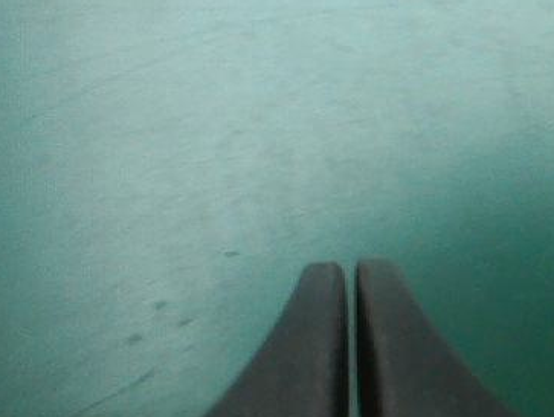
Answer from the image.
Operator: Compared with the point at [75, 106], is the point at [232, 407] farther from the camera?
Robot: No.
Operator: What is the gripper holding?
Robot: The gripper doesn't appear to be holding anything.
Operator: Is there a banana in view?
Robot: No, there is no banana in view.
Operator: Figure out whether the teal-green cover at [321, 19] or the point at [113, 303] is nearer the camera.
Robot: The point at [113, 303].
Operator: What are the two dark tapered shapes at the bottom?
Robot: They look like the gripper's two fingers.
